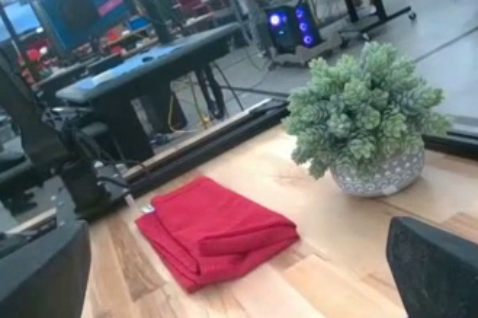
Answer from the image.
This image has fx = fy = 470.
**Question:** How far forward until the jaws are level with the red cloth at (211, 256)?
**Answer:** 30.4 centimeters

